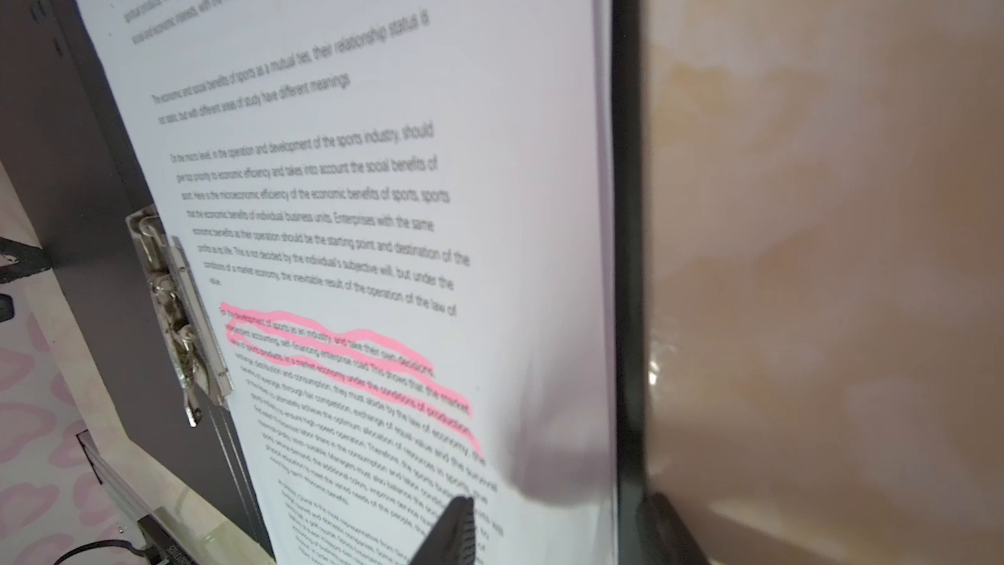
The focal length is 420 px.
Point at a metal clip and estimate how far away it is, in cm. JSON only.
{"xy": [188, 335], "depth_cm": 19.8}
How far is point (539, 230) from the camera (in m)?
0.084
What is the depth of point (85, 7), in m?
0.152
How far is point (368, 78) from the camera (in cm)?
9.1
